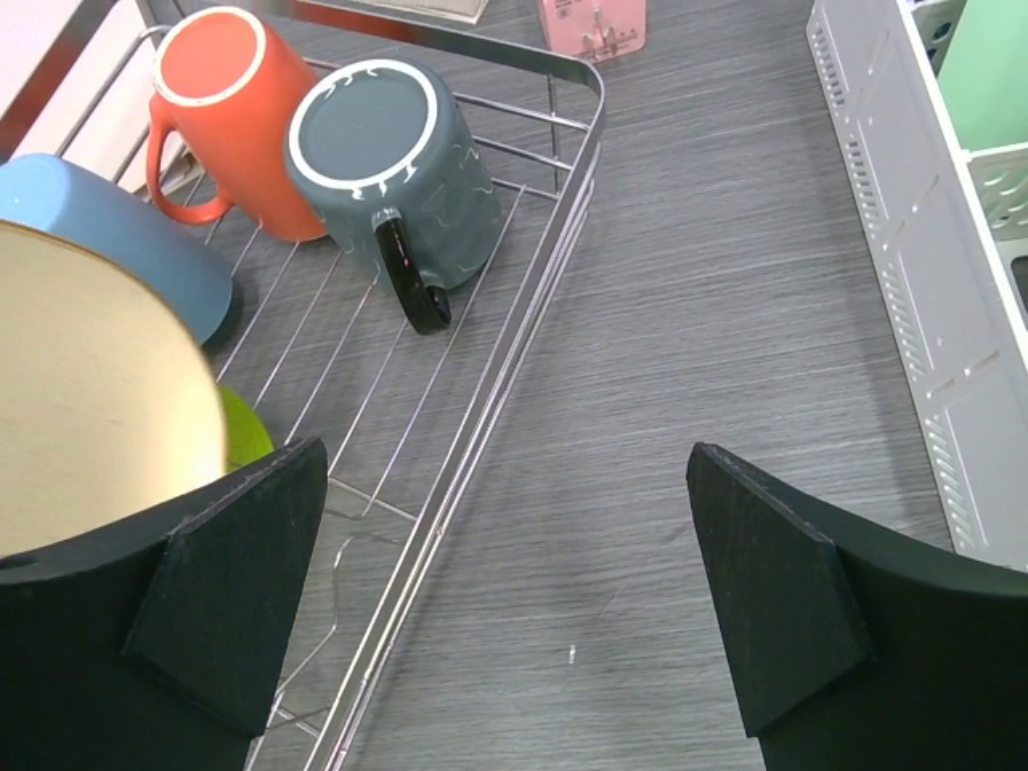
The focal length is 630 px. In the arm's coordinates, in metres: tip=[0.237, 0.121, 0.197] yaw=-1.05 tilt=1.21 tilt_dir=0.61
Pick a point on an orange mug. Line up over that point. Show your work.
Orange mug: at (230, 81)
Spot straight below the gripper: (589, 534)
Offset right in the image ≈ -0.143 m
Offset up in the image ≈ 0.189 m
Image right, in the arm's axes = (cos(yaw), sin(yaw)) = (cos(-1.05), sin(-1.05)) = (0.498, -0.867)
Image up, in the arm's axes = (-sin(yaw), cos(yaw)) = (0.867, 0.498)
Move = offset right * image right + offset up * image up = -0.143 * (0.498, -0.867) + 0.189 * (0.867, 0.498) = (0.093, 0.218) m
Target = tip + move = (0.237, 0.121) + (0.093, 0.218) = (0.330, 0.339) m
Length of the move = sqrt(0.093^2 + 0.218^2) = 0.237 m
Lined up to begin with (within 0.02 m)? 0.237 >= 0.02, so no
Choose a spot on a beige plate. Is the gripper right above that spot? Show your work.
Beige plate: at (113, 421)
Spot straight below the gripper: (589, 534)
Offset right in the image ≈ -0.141 m
Offset up in the image ≈ 0.023 m
Image right, in the arm's axes = (cos(yaw), sin(yaw)) = (cos(-1.05), sin(-1.05)) = (0.498, -0.867)
Image up, in the arm's axes = (-sin(yaw), cos(yaw)) = (0.867, 0.498)
Move = offset right * image right + offset up * image up = -0.141 * (0.498, -0.867) + 0.023 * (0.867, 0.498) = (-0.050, 0.134) m
Target = tip + move = (0.237, 0.121) + (-0.050, 0.134) = (0.187, 0.255) m
Length of the move = sqrt((-0.050)^2 + 0.134^2) = 0.143 m
Lined up (within 0.02 m)? 0.143 >= 0.02, so no
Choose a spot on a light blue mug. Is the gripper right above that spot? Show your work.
Light blue mug: at (52, 196)
Spot straight below the gripper: (589, 534)
Offset right in the image ≈ -0.216 m
Offset up in the image ≈ 0.133 m
Image right, in the arm's axes = (cos(yaw), sin(yaw)) = (cos(-1.05), sin(-1.05)) = (0.498, -0.867)
Image up, in the arm's axes = (-sin(yaw), cos(yaw)) = (0.867, 0.498)
Move = offset right * image right + offset up * image up = -0.216 * (0.498, -0.867) + 0.133 * (0.867, 0.498) = (0.008, 0.254) m
Target = tip + move = (0.237, 0.121) + (0.008, 0.254) = (0.245, 0.375) m
Length of the move = sqrt(0.008^2 + 0.254^2) = 0.254 m
Lined up (within 0.02 m)? 0.254 >= 0.02, so no
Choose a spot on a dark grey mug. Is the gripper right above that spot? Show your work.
Dark grey mug: at (383, 159)
Spot straight below the gripper: (589, 534)
Offset right in the image ≈ -0.072 m
Offset up in the image ≈ 0.147 m
Image right, in the arm's axes = (cos(yaw), sin(yaw)) = (cos(-1.05), sin(-1.05)) = (0.498, -0.867)
Image up, in the arm's axes = (-sin(yaw), cos(yaw)) = (0.867, 0.498)
Move = offset right * image right + offset up * image up = -0.072 * (0.498, -0.867) + 0.147 * (0.867, 0.498) = (0.092, 0.136) m
Target = tip + move = (0.237, 0.121) + (0.092, 0.136) = (0.329, 0.257) m
Length of the move = sqrt(0.092^2 + 0.136^2) = 0.164 m
Lined up (within 0.02 m)? 0.164 >= 0.02, so no
